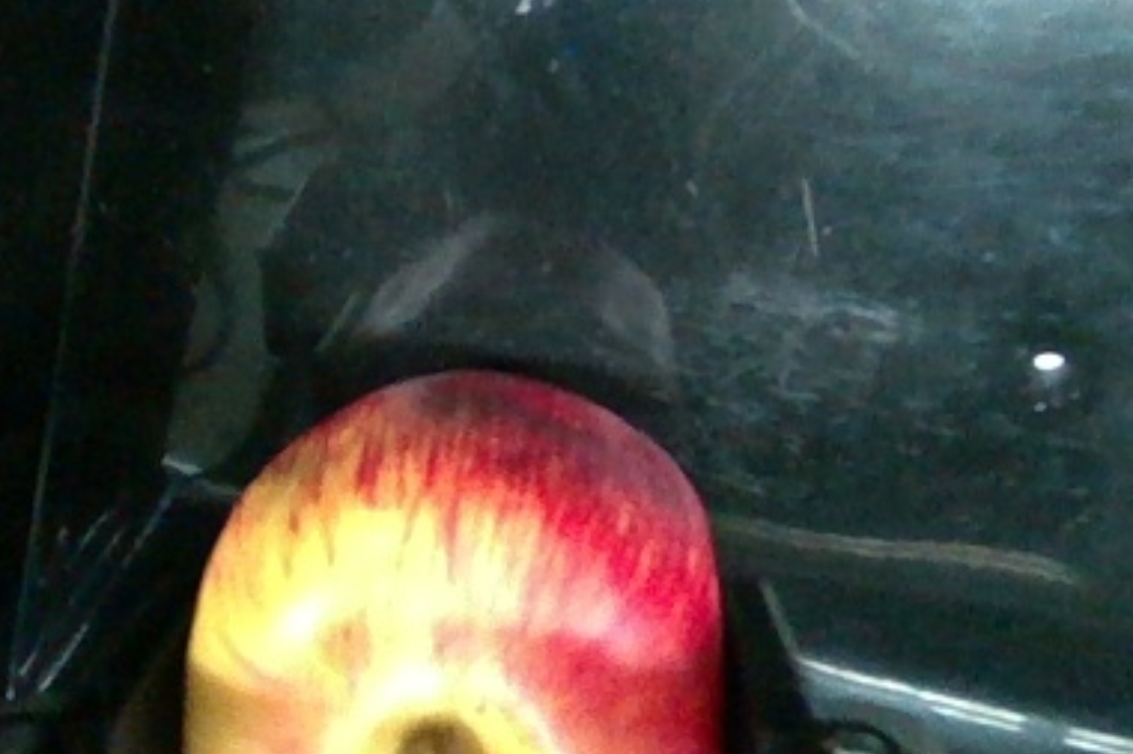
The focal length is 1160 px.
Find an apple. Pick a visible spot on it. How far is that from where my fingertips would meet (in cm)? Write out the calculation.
Where the fingertips would meet: at (464, 673), depth: about 16.4 cm
Apple: at (457, 657), depth: about 11.9 cm
Forward = object depth - fingertip depth = 11.9 - 16.4 = -4.5 cm
Right of the fingertips: about 0.2 cm
Down from the fingertips: about -1.9 cm
Straight-line distance = sqrt(forward^2 + right^2 + down^2) = sqrt((-4.5)^2 + 0.2^2 + (-1.9)^2) = 4.9 cm
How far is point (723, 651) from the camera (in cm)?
13.4
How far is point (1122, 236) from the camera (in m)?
0.168
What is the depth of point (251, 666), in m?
0.122
